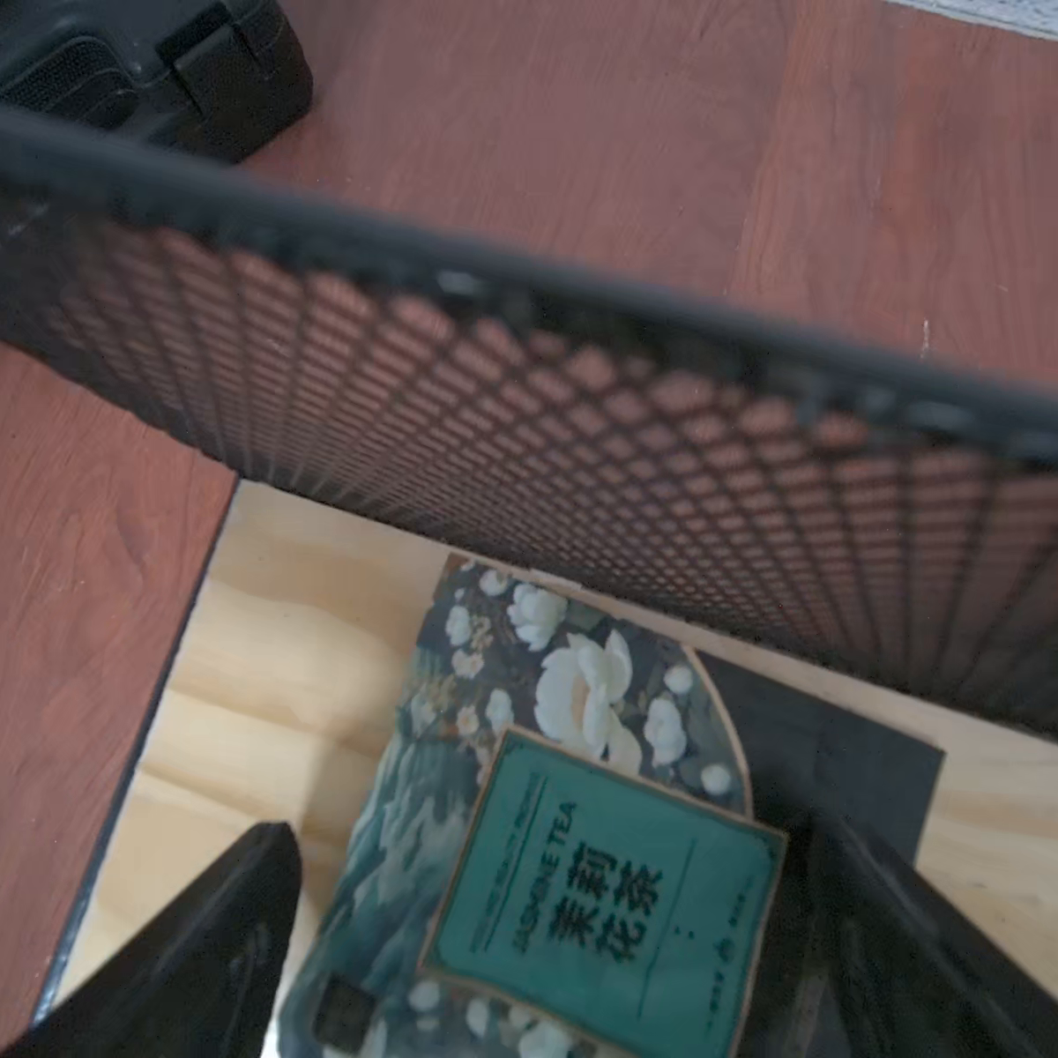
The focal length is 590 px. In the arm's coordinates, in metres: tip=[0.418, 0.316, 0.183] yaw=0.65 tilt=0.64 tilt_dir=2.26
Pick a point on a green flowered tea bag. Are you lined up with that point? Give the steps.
Green flowered tea bag: pixel (601, 899)
Going straight down, the gripper lands at: (568, 862)
Offset right in the picture ≈ 0.005 m
Offset up in the picture ≈ -0.004 m
Picture right, in the arm's axes = (cos(yaw), sin(yaw)) = (cos(0.65), sin(0.65)) = (0.796, 0.605)
Picture up, in the arm's axes = (-sin(yaw), cos(yaw)) = (-0.605, 0.796)
Move = offset right × picture right + offset up × picture up = 0.005 × (0.796, 0.605) + (-0.004) × (-0.605, 0.796) = (0.006, 0.000) m
Goal = tip + move = (0.418, 0.316) + (0.006, 0.000) = (0.424, 0.316) m
Distance to move = √(0.006² + 0.000²) = 0.006 m
Lined up (within 0.02 m)? 0.006 < 0.02, so yes
